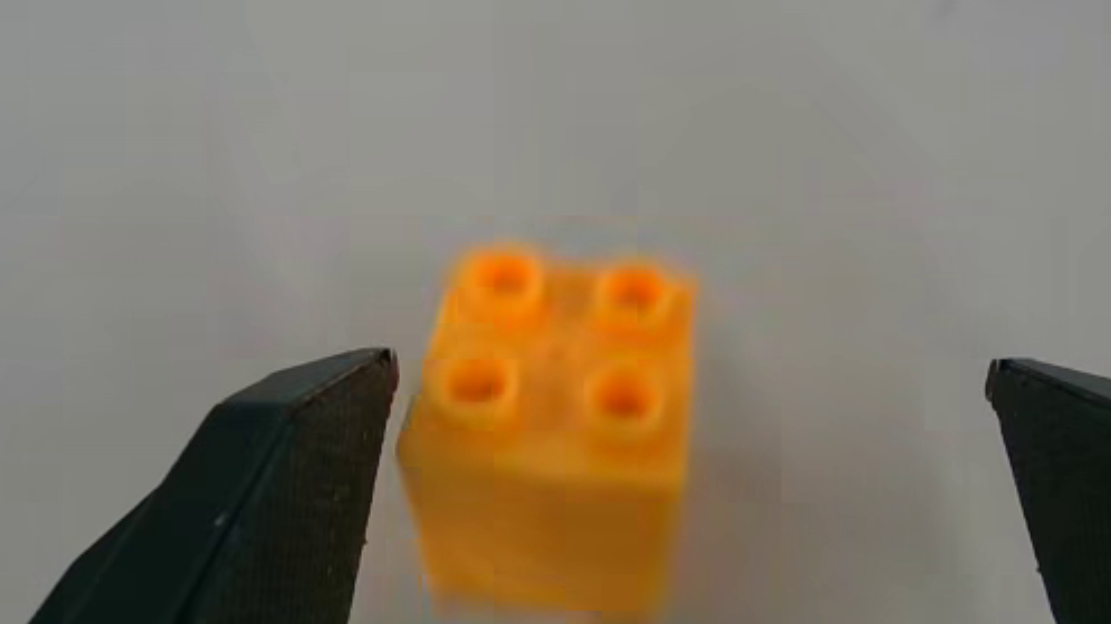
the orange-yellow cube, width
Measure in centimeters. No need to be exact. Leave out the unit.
3
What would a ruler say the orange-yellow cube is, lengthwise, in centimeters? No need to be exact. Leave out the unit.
5
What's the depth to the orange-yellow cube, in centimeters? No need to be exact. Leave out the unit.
10
